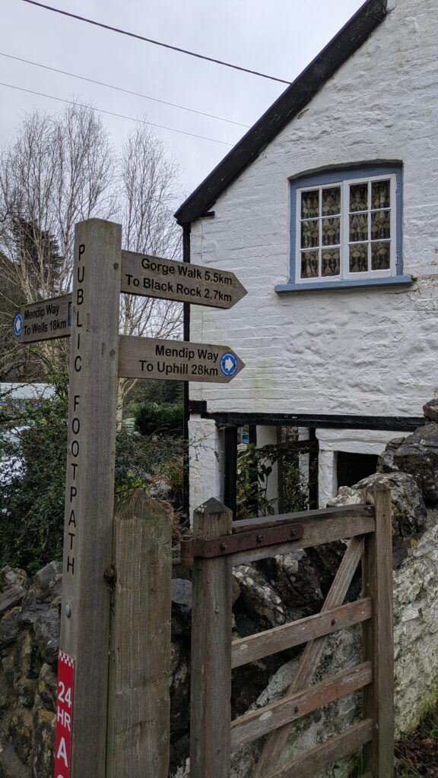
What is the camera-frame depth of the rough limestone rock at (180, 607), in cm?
264.3
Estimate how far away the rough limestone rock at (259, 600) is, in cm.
288.1
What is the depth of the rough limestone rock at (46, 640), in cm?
285.2
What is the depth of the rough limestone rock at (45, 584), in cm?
324.4
